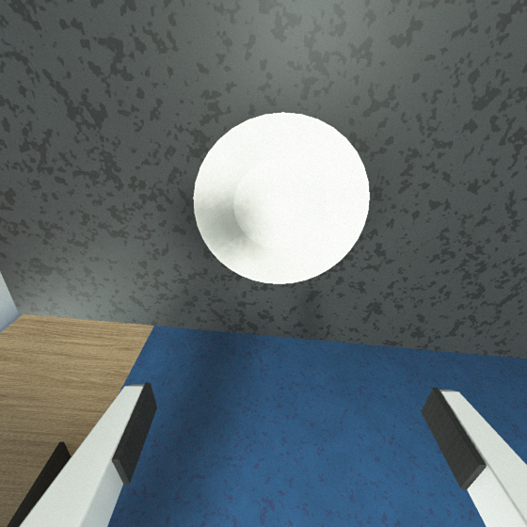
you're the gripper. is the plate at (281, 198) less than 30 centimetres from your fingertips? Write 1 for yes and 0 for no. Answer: 1
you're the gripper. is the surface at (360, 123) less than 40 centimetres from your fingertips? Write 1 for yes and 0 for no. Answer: 1
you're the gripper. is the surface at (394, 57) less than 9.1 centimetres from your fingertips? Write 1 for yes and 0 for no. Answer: 0
